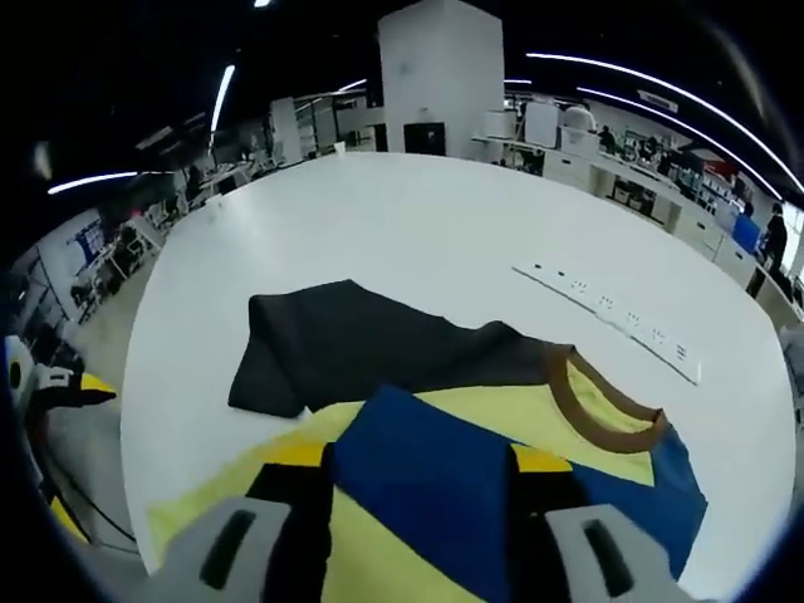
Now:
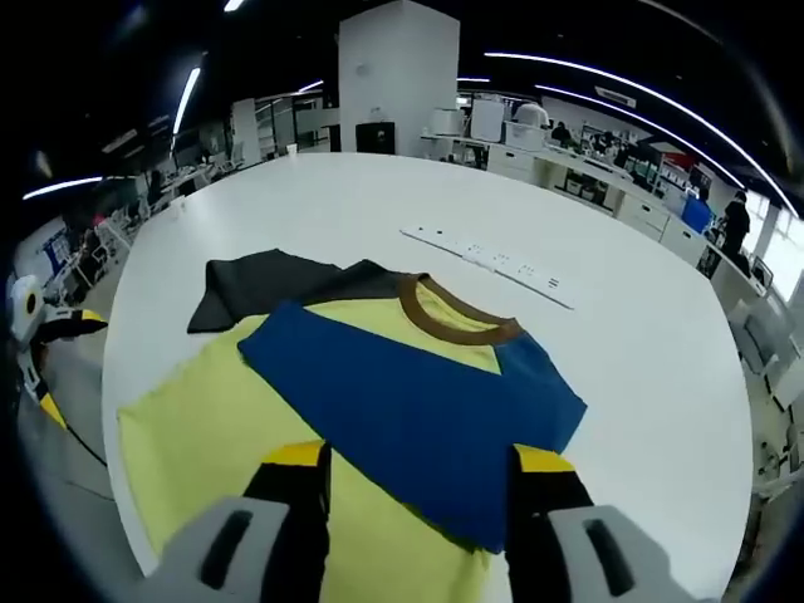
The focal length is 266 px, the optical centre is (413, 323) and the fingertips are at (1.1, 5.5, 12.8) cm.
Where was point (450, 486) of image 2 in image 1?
out of view
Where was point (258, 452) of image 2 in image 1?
out of view
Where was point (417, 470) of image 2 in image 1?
out of view
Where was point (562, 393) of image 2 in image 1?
[695, 498]
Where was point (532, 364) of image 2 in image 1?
[676, 468]
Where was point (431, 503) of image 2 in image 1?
out of view
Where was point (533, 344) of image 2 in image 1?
[677, 442]
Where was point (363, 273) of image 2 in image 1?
[497, 342]
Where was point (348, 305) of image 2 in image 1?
[484, 396]
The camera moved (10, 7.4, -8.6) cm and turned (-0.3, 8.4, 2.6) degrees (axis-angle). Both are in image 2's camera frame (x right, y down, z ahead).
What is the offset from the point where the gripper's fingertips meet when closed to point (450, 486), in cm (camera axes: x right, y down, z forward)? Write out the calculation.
Same point in image 1: out of view, so can't triangulate
Depth by eye ~ 15.5 cm
Right of the camera ~ 2.5 cm
Down from the camera ~ 11.1 cm
From the fingertips = (right, down, depth) - fingertips = (2.5, 11.1, 15.5) - (1.1, 5.5, 12.8) = (1.4, 5.6, 2.7) cm
Would closing now pinch that exact spot? no
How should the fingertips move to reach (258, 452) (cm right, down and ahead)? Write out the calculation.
Same point in image 1: out of view, so can't triangulate
Depth by eye ~ 16.7 cm
Right of the camera ~ -12.4 cm
Down from the camera ~ 10.3 cm
From the fingertips = (right, down, depth) - fingertips = (-12.4, 10.3, 16.7) - (1.1, 5.5, 12.8) = (-13.5, 4.8, 3.9) cm
Would closing now pinch that exact spot? no
